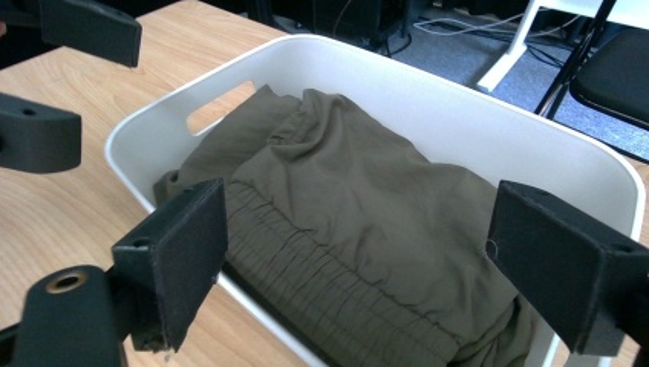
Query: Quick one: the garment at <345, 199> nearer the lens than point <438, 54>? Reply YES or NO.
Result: YES
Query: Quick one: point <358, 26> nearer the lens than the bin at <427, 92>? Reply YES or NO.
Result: NO
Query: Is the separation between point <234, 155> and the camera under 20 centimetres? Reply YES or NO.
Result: NO
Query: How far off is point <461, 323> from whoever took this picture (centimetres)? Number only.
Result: 17.5
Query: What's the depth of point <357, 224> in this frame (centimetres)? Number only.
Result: 23.1
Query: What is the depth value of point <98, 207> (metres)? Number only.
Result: 0.290
